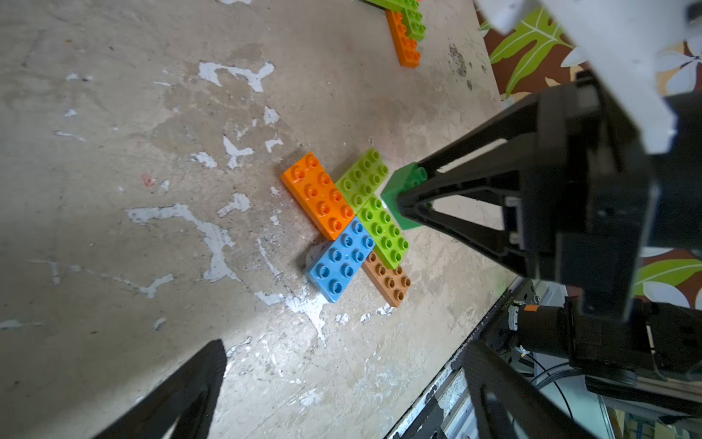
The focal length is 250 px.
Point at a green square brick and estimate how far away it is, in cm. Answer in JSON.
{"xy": [391, 243], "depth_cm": 23.1}
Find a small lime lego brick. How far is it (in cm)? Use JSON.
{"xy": [359, 182], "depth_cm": 22.5}
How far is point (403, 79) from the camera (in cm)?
32.4
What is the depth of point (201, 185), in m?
0.165
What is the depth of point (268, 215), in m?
0.189
